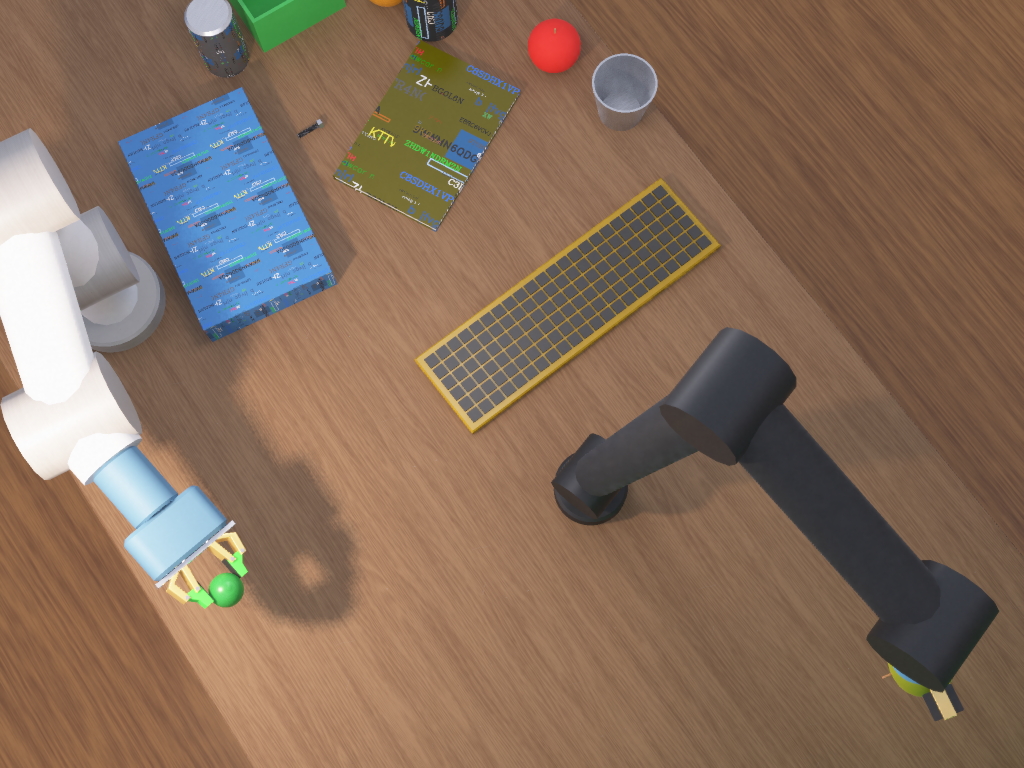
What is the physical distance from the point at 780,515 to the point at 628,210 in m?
0.47

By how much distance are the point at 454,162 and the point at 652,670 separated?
74.9 cm

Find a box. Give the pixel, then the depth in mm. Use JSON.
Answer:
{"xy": [227, 214], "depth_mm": 1735}

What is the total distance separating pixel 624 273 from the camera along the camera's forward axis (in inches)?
68.66

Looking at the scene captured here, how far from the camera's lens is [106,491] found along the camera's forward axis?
143.8cm

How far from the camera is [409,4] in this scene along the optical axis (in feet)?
5.83

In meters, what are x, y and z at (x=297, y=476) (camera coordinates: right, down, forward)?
(-0.286, 0.123, 1.690)

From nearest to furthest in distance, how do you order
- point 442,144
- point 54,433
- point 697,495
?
point 54,433
point 697,495
point 442,144

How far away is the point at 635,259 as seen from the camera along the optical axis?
5.739 ft

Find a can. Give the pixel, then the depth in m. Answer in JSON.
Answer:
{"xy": [217, 36], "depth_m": 1.740}

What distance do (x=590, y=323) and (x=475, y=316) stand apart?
6.19 inches

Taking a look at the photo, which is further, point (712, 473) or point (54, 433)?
point (712, 473)

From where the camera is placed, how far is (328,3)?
184.6 cm

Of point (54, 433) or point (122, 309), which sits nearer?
point (54, 433)

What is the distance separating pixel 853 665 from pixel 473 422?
1.906 feet

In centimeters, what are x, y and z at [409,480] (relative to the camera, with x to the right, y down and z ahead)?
(-13.6, 12.8, 168.7)

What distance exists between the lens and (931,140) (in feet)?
8.77

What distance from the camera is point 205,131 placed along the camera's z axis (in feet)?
5.80

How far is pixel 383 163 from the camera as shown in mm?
1796
